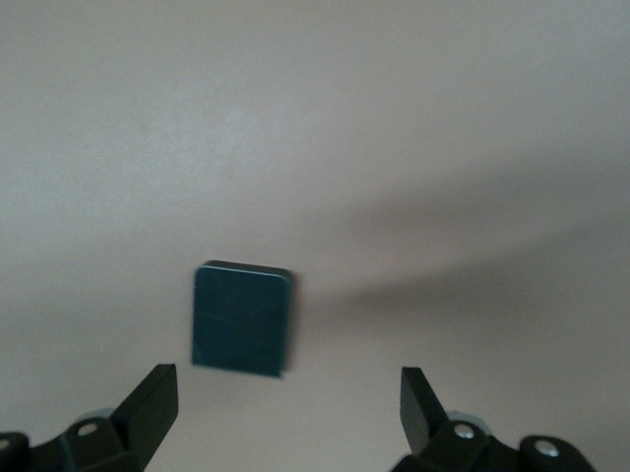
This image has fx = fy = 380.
1. how far is the phone at pixel (241, 318) off the gripper centerline, left or right?
Left by 44 millimeters
2. Range to the phone at pixel (241, 318)?
279 millimeters
